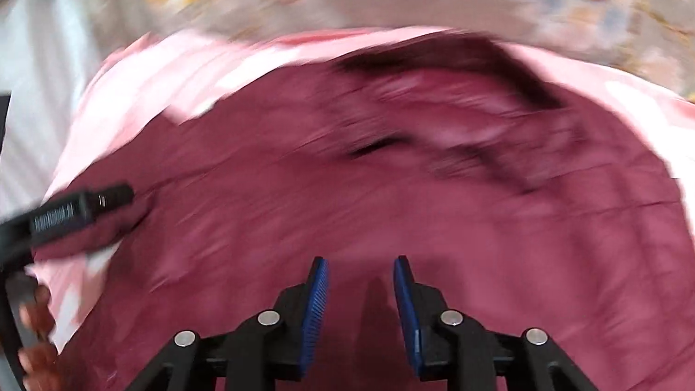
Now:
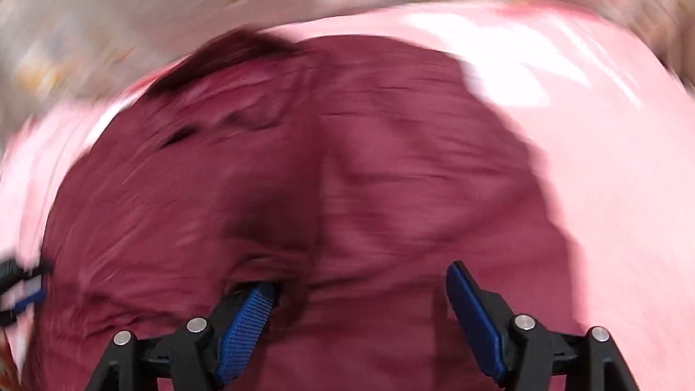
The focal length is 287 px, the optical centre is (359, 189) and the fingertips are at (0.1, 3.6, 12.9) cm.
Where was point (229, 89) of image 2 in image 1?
[457, 104]
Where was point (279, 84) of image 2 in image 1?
[546, 139]
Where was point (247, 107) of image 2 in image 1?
[487, 142]
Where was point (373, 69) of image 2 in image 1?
[617, 155]
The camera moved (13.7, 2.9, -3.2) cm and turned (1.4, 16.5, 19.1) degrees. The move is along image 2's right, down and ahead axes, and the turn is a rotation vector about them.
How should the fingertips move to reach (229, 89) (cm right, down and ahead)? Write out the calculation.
Same point in image 1: (457, 104)
Lens distortion: too large to triangulate
Depth ≈ 29.3 cm
Right of the camera ≈ -15.1 cm
Down from the camera ≈ -11.5 cm
From the fingertips = (right, down, depth) − fingertips = (-15.1, -11.5, 29.3) − (0.1, 3.6, 12.9) = (-15.2, -15.1, 16.4) cm
If I closed now, would that point be between the fingertips? no
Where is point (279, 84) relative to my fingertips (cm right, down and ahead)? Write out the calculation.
Same point in image 1: (546, 139)
Lens distortion: too large to triangulate
Depth ≈ 25.3 cm
Right of the camera ≈ -7.7 cm
Down from the camera ≈ -10.0 cm
From the fingertips = (right, down, depth) − fingertips = (-7.7, -10.0, 25.3) − (0.1, 3.6, 12.9) = (-7.8, -13.6, 12.4) cm
If I closed now, would that point be between the fingertips? no
